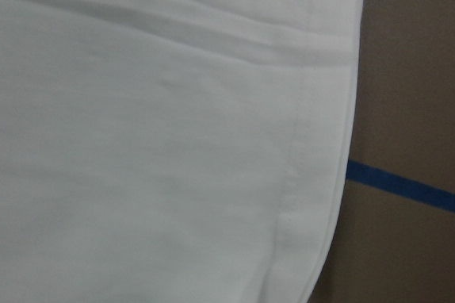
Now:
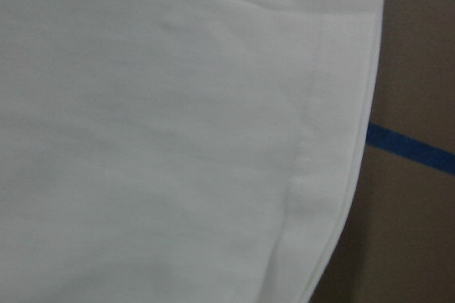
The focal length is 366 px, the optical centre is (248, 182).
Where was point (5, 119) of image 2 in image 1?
[25, 171]
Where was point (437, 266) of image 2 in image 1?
[416, 289]
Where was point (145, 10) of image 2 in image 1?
[146, 71]
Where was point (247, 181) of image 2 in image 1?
[239, 218]
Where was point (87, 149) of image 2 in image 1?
[97, 195]
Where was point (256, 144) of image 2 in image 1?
[246, 185]
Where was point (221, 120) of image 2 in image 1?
[215, 164]
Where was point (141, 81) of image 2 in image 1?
[143, 133]
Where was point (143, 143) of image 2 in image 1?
[145, 187]
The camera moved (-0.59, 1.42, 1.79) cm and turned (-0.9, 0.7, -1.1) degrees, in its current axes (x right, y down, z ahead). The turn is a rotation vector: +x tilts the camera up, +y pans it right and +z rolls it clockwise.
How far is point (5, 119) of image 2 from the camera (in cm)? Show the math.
Match in image 1: (25, 171)
Lens distortion: small
Corrected for the turn = (25, 171) rotated by (0.9, -0.7, 1.1) degrees = (19, 161)
Disparity in y = 161 - 119 = 42 px
Pixels from centre = 161 - 182 = -21 px
Depth = (focal length * move down - pixels from centre * move ahead) / disparity = (366 * 1.42 - (-21) * 1.79) / 42 = (519.72 - (-37.59)) / 42 = 557.31 / 42 = 13.3 cm
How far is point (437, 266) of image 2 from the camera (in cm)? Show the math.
Match in image 1: (416, 289)
Lens distortion: small
Corrected for the turn = (416, 289) rotated by (0.9, -0.7, 1.1) degrees = (408, 285)
Disparity in x = 408 - 437 = -29 px
Pixels from centre = 408 - 248 = 160 px
Depth = (focal length * move right - pixels from centre * move ahead) / disparity = (366 * (-0.59) - 160 * 1.79) / (-29) = (-215.94 - 286.4) / (-29) = -502.34 / (-29) = 17.3 cm
